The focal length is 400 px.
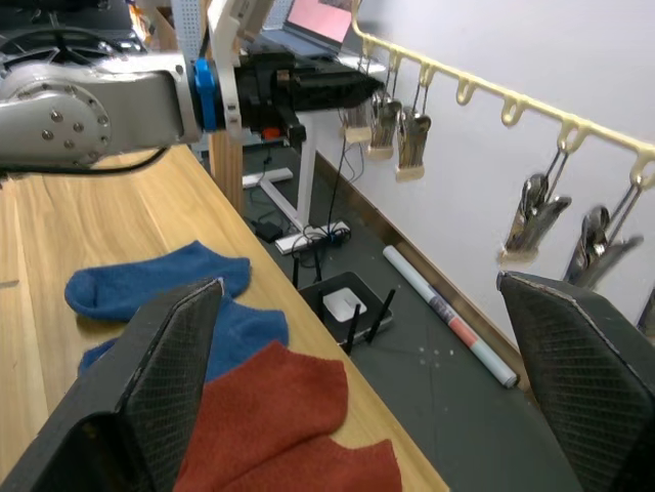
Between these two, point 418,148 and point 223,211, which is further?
point 223,211

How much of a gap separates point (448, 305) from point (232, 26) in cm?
114.3

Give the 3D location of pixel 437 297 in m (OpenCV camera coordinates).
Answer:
(0.348, 0.177, 1.282)

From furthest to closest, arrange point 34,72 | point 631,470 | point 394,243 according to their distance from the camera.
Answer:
point 394,243
point 34,72
point 631,470

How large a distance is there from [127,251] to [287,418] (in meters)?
0.269

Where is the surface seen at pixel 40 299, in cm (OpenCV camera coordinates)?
(-27.9, 5.5, 38.0)

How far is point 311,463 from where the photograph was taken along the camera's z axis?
0.962 ft

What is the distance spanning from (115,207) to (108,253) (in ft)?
0.299

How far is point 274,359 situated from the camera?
0.357 meters

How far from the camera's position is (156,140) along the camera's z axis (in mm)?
294

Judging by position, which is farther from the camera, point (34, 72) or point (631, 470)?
point (34, 72)

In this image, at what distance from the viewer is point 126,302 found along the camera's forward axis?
15.12 inches

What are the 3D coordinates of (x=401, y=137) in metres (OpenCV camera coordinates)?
(0.055, -0.079, 0.300)

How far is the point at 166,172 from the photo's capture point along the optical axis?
1.942 ft

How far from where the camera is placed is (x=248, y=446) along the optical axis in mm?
296

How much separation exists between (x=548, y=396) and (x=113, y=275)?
41.5 cm

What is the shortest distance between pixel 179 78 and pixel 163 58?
0.078 feet

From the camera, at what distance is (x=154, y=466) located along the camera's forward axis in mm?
65

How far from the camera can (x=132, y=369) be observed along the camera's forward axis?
2.47 inches

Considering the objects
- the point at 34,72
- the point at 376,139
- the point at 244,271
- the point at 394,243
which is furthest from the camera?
the point at 394,243

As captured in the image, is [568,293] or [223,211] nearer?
[568,293]

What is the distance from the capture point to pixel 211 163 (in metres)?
0.643

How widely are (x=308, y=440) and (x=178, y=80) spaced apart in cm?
28.3
